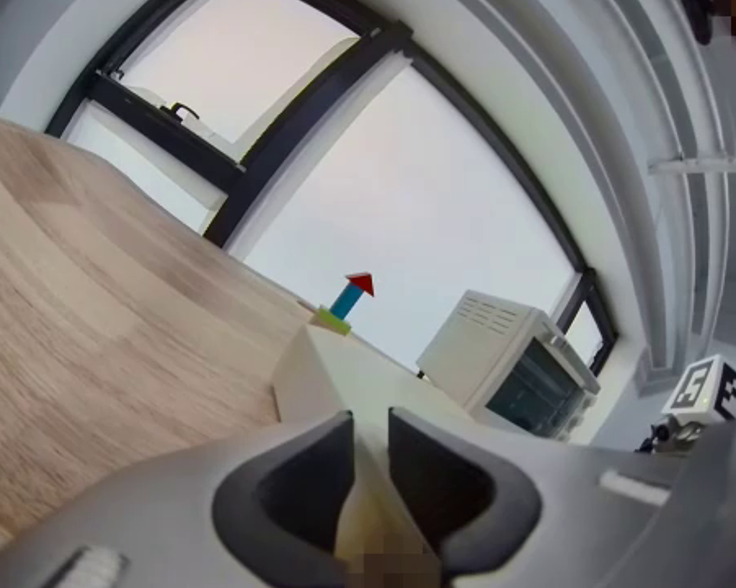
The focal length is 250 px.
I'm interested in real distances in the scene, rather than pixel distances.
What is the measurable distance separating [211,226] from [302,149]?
15.98 inches

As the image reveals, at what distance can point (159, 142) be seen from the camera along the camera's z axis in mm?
598

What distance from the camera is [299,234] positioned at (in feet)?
2.772

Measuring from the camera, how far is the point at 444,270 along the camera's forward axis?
40.14 inches

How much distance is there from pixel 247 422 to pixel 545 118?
121.1cm

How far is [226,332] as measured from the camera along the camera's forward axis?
21.6 cm

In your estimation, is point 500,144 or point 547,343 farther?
point 500,144

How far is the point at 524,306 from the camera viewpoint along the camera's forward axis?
439mm

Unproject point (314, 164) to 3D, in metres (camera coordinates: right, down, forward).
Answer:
(-0.192, -0.466, 0.808)

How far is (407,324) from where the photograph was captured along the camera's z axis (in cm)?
101.6

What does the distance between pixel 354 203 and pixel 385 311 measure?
435mm

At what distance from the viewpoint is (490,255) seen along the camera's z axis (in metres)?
1.075

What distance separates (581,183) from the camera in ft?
2.740

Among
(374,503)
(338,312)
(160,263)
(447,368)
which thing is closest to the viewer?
(374,503)

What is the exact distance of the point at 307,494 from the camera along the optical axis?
0.217 ft

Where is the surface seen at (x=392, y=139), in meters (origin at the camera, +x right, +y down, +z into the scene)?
(0.097, -0.602, 0.864)

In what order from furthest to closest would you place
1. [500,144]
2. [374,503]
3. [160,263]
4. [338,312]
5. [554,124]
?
[500,144] → [554,124] → [338,312] → [160,263] → [374,503]

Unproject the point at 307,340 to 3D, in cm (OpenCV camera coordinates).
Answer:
(-4.1, 3.2, 16.4)

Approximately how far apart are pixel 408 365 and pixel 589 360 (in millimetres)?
1708

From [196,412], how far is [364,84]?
1.089 metres

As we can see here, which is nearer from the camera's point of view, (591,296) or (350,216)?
(350,216)

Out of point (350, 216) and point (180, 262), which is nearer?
point (180, 262)

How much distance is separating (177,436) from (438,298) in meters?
1.023
